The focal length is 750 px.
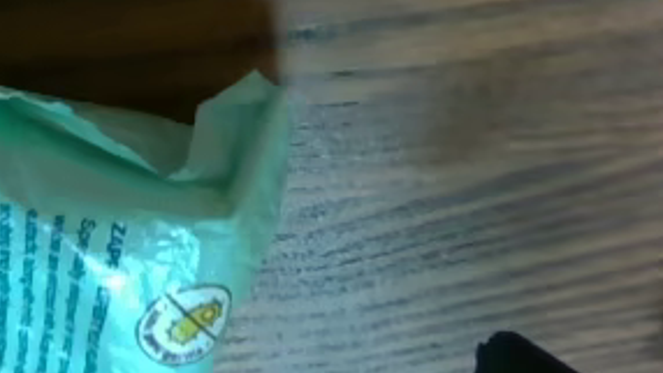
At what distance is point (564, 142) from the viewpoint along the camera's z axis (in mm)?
118

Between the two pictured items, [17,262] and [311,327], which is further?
[311,327]

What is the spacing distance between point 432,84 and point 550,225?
33 mm

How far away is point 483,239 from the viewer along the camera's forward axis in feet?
0.418

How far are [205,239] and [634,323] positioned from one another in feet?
0.287

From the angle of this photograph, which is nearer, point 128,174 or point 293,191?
point 128,174

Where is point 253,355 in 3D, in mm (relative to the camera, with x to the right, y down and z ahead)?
(-14, 30, 137)

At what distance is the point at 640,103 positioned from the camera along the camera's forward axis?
0.116 meters

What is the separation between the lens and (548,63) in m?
0.110

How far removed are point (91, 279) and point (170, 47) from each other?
3.4cm

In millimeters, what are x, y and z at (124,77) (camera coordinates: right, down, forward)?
(-29, -15, 103)

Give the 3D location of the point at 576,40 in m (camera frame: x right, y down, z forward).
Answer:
(0.033, -0.020, 0.109)

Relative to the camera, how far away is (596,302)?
13.8 cm

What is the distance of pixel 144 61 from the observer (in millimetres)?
102

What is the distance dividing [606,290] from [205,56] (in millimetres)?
79

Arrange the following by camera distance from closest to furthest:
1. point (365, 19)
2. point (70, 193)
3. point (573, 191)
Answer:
point (70, 193), point (365, 19), point (573, 191)

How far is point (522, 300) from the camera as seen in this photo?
136mm

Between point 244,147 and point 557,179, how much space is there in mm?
55

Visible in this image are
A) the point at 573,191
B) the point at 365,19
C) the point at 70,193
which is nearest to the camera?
the point at 70,193

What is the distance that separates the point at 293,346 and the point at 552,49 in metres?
0.066

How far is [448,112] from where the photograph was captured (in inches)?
4.45

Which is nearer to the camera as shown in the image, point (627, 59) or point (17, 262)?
point (17, 262)

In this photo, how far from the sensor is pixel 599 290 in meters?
0.137
